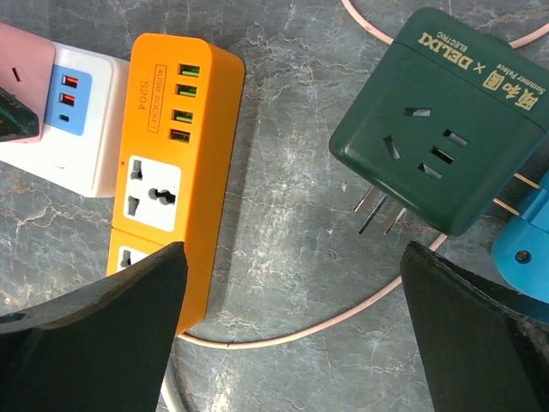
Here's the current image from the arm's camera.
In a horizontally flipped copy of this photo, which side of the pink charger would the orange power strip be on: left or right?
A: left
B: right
A

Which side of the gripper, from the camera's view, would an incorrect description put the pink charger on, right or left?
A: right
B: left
A

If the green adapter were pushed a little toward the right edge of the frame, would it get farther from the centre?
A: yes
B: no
A

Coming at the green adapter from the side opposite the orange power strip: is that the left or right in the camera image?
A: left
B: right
B

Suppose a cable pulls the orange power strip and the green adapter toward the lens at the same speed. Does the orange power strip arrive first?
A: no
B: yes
A

